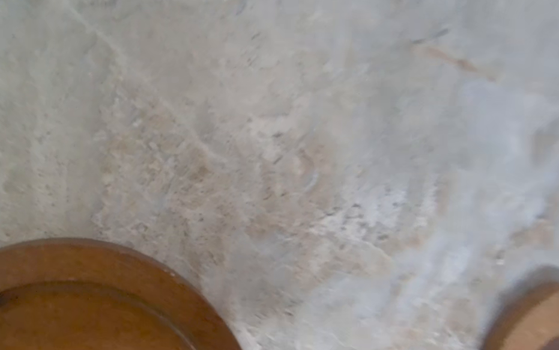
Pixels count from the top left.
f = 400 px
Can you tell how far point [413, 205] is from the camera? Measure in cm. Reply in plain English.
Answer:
Its depth is about 14.0cm.
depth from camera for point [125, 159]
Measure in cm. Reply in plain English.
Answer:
Roughly 10.7cm from the viewpoint.
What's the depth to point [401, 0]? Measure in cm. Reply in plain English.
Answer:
13.9cm, roughly.
